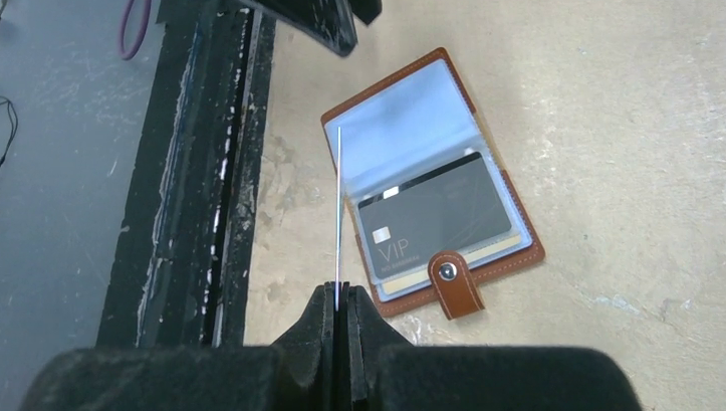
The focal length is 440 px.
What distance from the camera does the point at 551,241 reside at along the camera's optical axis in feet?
0.804

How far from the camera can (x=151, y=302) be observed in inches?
13.74

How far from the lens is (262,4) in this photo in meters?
0.225

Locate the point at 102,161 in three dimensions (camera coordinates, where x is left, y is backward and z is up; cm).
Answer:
(26.5, -43.1, 4.5)

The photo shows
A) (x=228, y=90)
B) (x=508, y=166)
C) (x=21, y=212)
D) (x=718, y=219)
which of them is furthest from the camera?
(x=21, y=212)

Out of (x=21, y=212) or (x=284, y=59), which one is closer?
(x=284, y=59)

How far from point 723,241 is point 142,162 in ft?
1.421

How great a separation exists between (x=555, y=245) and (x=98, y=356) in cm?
24.6

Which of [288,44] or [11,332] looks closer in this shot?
[288,44]

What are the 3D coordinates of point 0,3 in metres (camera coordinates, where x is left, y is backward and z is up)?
(0.583, -0.669, 0.324)

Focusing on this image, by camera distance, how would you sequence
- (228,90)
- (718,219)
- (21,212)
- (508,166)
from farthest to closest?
(21,212), (228,90), (508,166), (718,219)

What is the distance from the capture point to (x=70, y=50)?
1.753 ft

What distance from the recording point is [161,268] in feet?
1.170

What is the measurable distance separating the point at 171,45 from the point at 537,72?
36.1 cm

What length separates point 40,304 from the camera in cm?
40.5

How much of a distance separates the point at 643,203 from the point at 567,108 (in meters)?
0.070

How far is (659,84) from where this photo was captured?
0.807ft

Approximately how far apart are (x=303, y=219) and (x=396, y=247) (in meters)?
0.081

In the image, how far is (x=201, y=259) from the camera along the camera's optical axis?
1.127ft

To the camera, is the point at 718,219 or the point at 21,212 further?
the point at 21,212

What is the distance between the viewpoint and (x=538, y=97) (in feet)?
0.893

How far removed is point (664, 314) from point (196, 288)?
30.3 centimetres

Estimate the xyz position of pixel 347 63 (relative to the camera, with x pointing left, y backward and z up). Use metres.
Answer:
(0.012, -0.346, 0.113)
